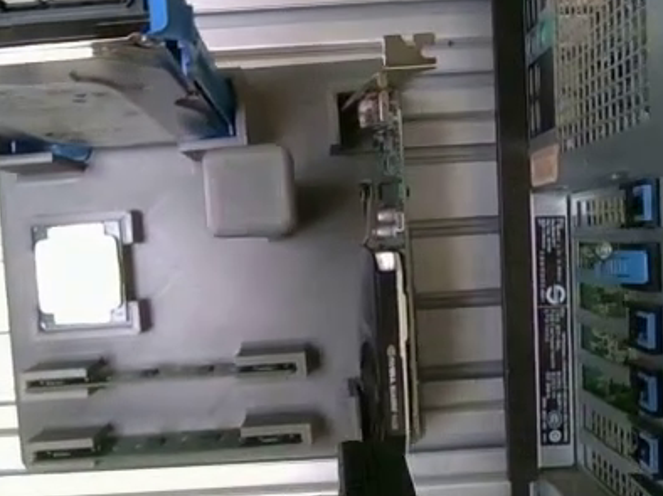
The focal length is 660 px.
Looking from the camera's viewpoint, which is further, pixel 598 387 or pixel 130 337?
pixel 130 337

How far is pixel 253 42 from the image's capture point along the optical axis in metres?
0.361

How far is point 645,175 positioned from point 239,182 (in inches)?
5.22

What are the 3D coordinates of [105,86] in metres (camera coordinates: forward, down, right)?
(0.237, -0.058, -0.081)

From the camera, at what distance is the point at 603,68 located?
0.249 meters

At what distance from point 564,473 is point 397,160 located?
18.5 centimetres

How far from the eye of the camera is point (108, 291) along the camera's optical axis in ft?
1.106

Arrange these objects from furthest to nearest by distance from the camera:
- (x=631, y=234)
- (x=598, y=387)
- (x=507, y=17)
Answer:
(x=507, y=17), (x=598, y=387), (x=631, y=234)

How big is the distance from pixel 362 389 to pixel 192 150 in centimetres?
14.2

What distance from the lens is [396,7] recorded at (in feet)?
1.185

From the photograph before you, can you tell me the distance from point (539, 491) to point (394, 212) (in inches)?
6.72

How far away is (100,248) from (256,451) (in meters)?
0.130

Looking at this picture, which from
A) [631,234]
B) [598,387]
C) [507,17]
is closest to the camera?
[631,234]

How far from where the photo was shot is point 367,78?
35.2cm

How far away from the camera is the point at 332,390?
34.8cm

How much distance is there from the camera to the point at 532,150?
0.334m

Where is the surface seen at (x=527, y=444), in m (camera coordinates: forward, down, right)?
(0.343, 0.102, 0.102)

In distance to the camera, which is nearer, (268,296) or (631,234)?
(631,234)

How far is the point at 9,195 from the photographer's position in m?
0.350

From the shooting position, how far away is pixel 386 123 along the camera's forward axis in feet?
0.912

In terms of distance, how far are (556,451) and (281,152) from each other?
23.0cm

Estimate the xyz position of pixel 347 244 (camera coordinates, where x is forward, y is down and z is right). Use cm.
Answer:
(34.9, -0.2, 0.8)

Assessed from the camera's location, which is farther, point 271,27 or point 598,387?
point 271,27
